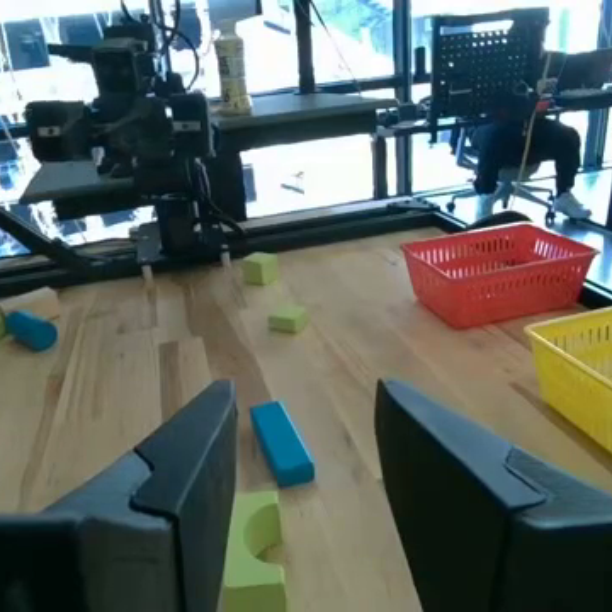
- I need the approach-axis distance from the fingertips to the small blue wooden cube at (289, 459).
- about 19.6 cm
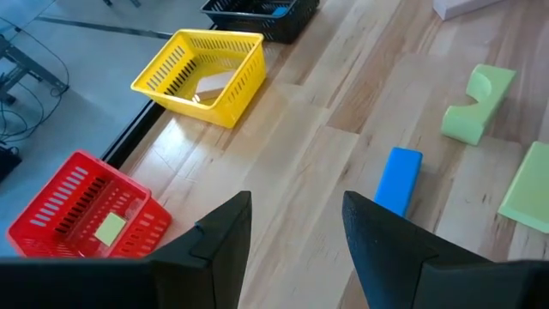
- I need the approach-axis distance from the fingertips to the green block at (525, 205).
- about 7.0 cm
